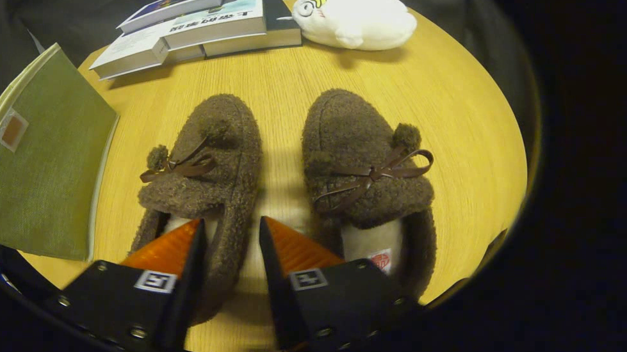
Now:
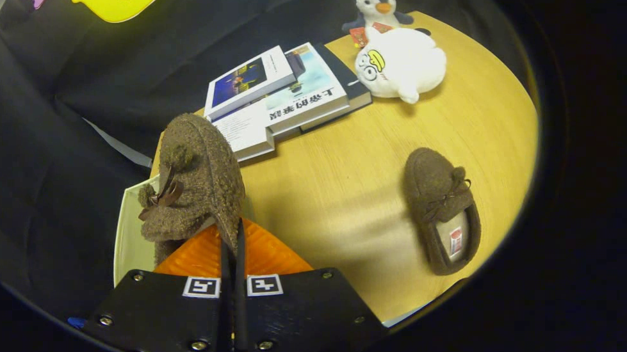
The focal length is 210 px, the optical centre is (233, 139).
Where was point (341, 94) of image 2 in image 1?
[257, 15]
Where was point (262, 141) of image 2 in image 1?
[148, 49]
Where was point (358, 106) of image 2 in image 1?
[281, 44]
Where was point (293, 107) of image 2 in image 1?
[198, 22]
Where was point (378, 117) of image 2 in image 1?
[302, 59]
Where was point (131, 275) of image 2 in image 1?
on the gripper
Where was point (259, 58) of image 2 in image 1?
out of view
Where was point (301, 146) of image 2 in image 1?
[196, 70]
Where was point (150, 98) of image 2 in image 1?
[91, 21]
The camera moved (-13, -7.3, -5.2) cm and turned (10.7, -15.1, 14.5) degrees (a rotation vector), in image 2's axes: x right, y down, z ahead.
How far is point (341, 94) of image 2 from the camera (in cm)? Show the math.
In image 1: (257, 15)
Lens distortion: too large to triangulate
Depth ≈ 32.5 cm
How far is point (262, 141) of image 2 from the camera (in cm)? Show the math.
In image 1: (148, 49)
Lens distortion: too large to triangulate
Depth ≈ 37.7 cm
